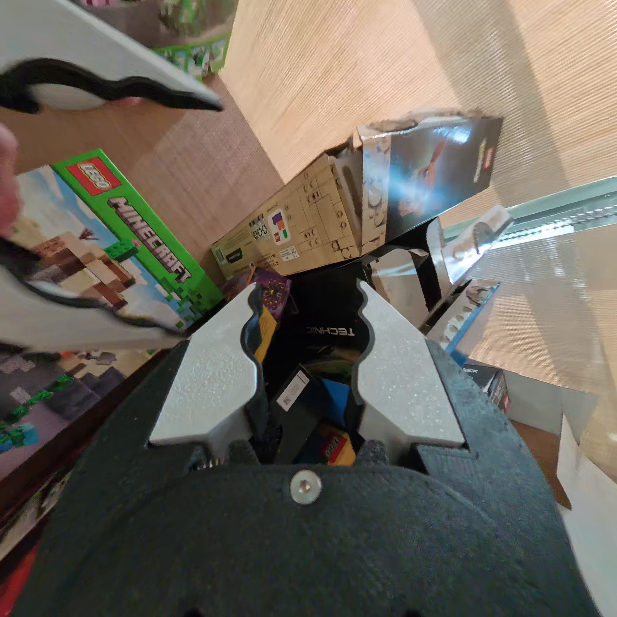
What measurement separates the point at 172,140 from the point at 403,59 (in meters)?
0.322

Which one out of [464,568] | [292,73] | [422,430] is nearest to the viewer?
[464,568]

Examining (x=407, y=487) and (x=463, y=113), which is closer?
(x=407, y=487)

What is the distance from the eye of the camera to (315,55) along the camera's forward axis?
1.151ft

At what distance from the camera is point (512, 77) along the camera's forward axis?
0.875ft

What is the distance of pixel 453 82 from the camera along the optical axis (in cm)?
29.5

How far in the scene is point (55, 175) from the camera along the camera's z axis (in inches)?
9.19

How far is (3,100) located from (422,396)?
0.185 metres

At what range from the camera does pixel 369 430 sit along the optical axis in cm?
7.2

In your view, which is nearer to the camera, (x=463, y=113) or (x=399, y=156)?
(x=399, y=156)

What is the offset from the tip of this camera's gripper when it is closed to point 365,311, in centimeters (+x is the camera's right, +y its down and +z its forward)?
(2.3, 1.6, -4.6)

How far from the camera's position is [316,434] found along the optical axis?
32.7 cm

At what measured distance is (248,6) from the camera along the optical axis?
356 millimetres

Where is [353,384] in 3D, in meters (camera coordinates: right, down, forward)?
(0.013, 0.022, 0.075)

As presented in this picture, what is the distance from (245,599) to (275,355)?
0.327 m

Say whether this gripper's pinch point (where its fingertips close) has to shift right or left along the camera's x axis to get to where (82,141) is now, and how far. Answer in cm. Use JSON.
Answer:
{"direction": "left", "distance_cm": 27.8}

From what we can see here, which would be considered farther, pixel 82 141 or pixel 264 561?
pixel 82 141

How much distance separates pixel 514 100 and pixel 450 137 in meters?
0.140

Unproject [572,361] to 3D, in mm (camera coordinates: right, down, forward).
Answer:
(422, 85, 414)

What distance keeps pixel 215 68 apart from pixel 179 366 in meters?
0.521

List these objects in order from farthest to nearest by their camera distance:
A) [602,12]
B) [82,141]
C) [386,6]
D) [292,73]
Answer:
[292,73] > [82,141] > [386,6] > [602,12]

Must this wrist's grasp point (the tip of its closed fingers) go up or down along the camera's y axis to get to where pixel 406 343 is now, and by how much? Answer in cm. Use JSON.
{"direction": "down", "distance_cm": 2.7}

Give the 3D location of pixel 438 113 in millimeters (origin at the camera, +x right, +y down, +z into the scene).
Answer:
(113, -170, 225)

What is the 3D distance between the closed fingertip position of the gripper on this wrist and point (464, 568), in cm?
12.7

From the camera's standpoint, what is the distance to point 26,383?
0.705 ft

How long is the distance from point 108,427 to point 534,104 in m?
0.428

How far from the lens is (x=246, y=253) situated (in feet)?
1.032
